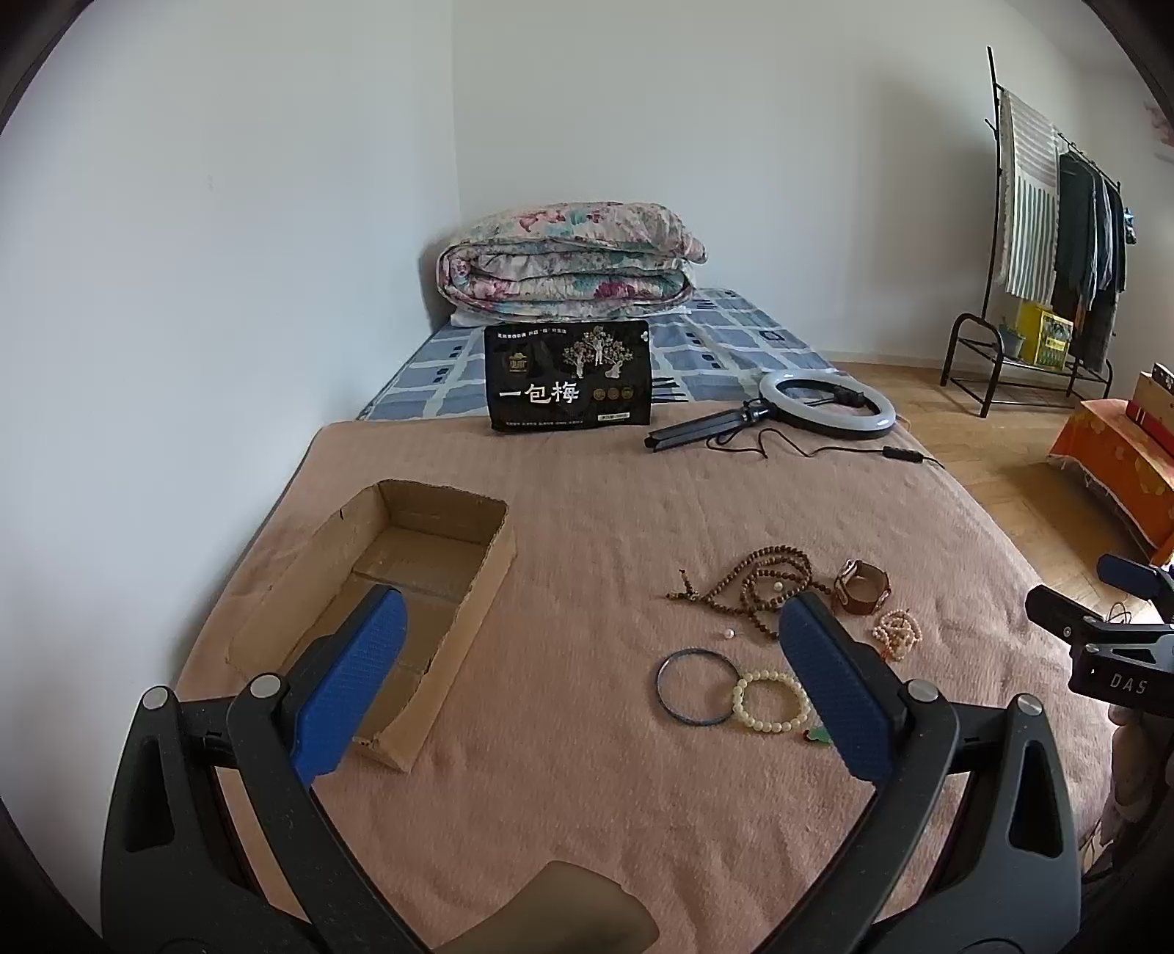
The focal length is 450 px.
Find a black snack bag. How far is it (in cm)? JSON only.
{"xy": [556, 376], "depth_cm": 63.0}
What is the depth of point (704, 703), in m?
0.298
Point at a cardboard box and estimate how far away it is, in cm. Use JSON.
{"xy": [442, 544], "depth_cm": 44.9}
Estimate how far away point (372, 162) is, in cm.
74.3
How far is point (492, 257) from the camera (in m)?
1.111
